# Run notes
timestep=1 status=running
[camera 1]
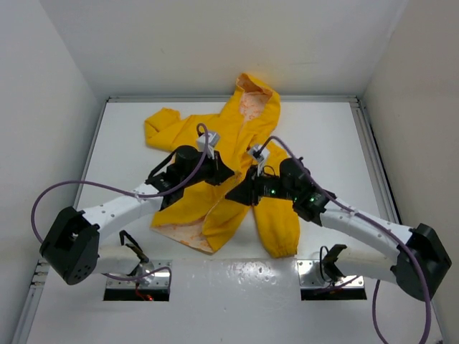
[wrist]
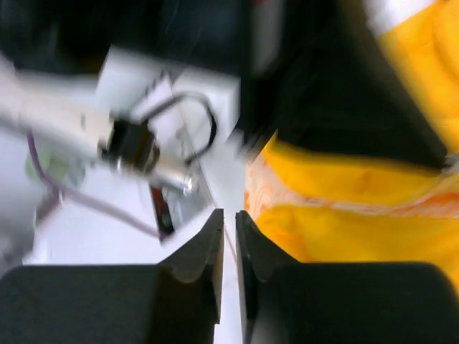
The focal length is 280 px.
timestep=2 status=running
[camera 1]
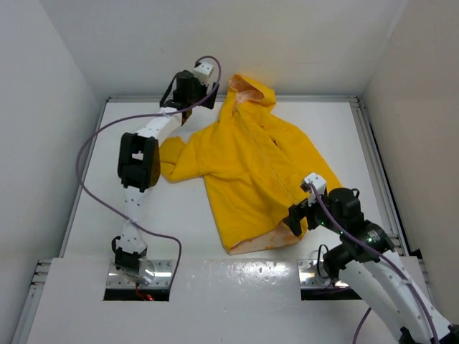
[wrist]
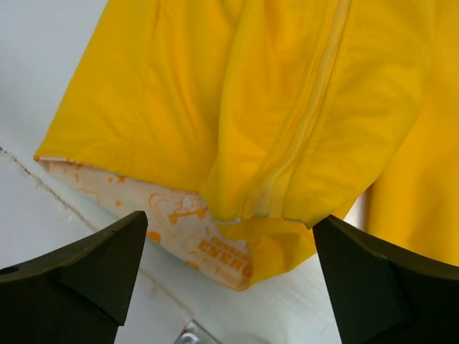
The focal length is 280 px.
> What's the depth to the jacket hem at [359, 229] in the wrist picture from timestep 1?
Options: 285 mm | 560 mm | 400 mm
285 mm
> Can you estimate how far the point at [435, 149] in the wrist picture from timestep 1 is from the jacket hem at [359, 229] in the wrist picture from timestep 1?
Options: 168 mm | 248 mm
168 mm
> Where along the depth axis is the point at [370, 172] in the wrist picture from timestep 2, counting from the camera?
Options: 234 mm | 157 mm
157 mm
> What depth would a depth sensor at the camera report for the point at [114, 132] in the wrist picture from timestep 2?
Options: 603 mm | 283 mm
283 mm
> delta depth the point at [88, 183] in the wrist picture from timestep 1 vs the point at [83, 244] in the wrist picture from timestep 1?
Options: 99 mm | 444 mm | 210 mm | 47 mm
99 mm
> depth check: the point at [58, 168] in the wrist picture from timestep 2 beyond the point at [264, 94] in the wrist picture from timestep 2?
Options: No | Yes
Yes
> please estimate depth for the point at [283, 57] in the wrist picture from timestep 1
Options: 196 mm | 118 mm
118 mm
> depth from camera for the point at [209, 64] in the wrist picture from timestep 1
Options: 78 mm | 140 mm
140 mm
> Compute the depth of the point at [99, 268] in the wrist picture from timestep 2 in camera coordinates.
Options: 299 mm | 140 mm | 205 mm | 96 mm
96 mm
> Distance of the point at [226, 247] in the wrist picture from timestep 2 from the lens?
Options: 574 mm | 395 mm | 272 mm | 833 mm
272 mm
